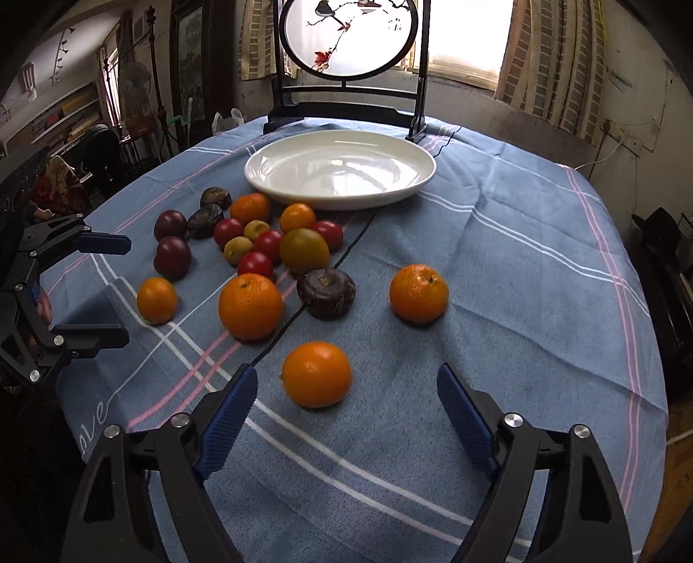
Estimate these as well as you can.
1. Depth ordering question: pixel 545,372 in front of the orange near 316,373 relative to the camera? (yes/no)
No
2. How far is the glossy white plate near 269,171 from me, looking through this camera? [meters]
0.342 meters
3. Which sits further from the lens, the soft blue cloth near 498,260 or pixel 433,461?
The soft blue cloth near 498,260
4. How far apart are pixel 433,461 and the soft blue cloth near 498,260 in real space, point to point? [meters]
0.201 meters
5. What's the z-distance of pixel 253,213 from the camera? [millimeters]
245 millimeters
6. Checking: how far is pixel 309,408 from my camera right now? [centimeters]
14.5 centimeters
